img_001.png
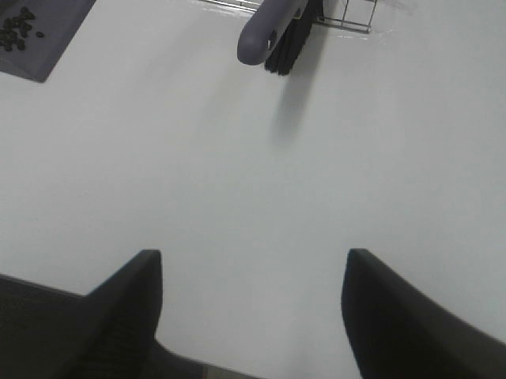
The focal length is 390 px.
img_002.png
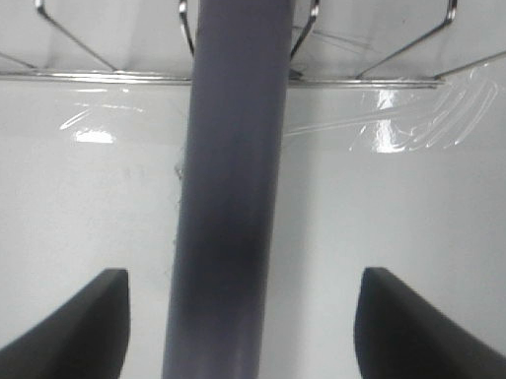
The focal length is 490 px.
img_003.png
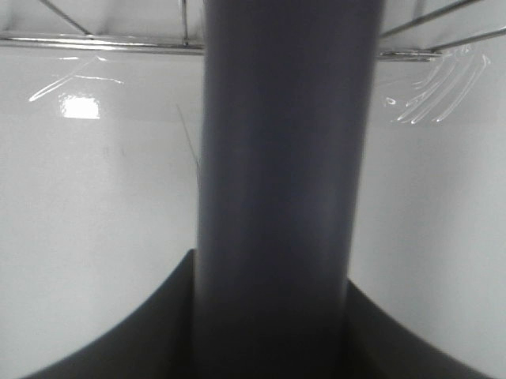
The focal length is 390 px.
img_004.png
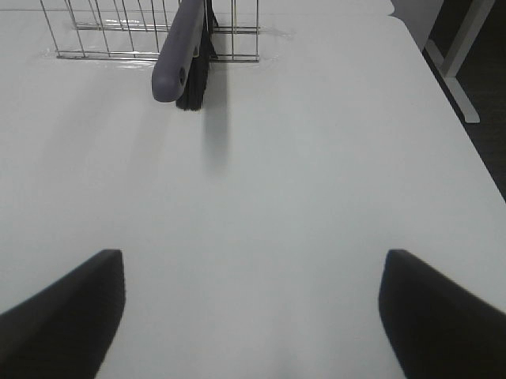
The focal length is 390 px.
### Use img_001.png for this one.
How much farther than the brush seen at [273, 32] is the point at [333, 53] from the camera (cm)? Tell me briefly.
Around 19.1 cm deeper.

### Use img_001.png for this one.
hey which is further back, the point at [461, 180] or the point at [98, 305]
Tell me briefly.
The point at [461, 180], it's more distant.

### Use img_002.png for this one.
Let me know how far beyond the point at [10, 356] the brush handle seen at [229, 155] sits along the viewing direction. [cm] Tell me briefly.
Something like 7.2 cm.

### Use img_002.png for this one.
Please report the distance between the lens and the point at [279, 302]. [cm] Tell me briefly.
About 25.3 cm from the camera.

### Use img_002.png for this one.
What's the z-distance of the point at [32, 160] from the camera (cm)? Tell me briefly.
23.6 cm or so.

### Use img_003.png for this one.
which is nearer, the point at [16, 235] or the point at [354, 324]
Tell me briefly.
I'd say the point at [354, 324].

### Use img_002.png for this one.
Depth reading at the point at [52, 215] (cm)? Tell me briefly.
Looks like 24.1 cm.

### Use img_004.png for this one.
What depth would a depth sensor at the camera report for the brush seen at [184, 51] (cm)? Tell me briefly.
About 38.5 cm from the camera.

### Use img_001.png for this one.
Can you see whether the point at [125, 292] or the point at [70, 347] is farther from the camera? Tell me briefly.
That would be the point at [125, 292].

